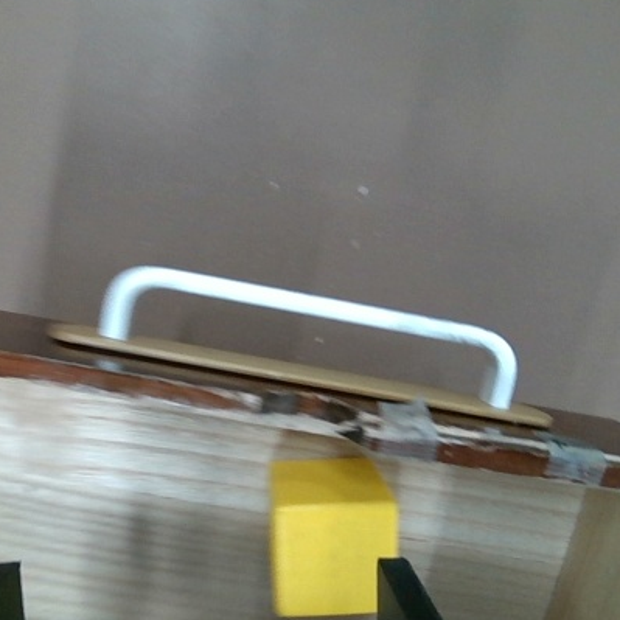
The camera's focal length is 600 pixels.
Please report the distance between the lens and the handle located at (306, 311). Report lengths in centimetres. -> I'd say 22.9 cm.
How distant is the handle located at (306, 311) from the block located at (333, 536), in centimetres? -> Around 8.6 cm, point to point.
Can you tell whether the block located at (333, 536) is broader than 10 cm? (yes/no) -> no
